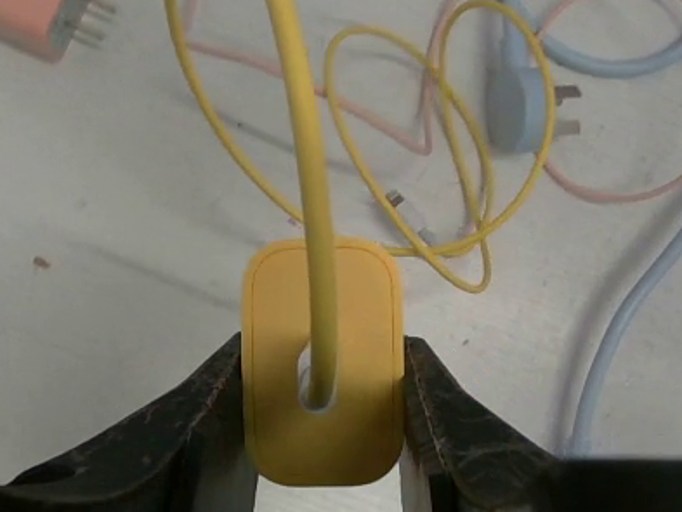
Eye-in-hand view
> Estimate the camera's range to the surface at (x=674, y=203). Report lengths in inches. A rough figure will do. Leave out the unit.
13
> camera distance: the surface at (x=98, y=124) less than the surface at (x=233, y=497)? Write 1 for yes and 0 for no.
0
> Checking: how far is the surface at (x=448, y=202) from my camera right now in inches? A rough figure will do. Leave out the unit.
12
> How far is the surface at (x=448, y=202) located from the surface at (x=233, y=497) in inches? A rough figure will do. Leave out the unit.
8
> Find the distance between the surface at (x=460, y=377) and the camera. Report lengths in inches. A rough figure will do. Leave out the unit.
12
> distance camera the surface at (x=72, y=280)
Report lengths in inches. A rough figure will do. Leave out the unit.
11
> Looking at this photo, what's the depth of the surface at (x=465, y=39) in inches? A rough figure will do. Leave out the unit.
12
